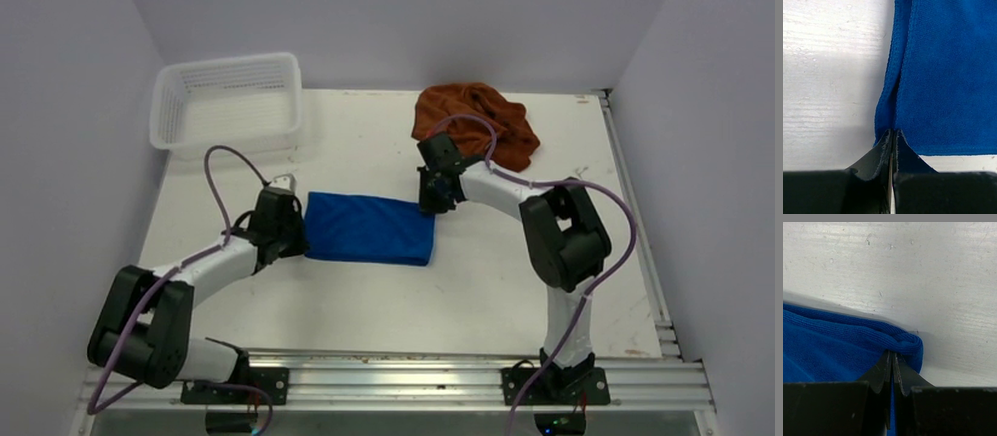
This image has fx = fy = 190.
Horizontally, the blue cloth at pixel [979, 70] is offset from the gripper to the right.
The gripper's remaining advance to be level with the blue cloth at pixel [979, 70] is 51 mm.
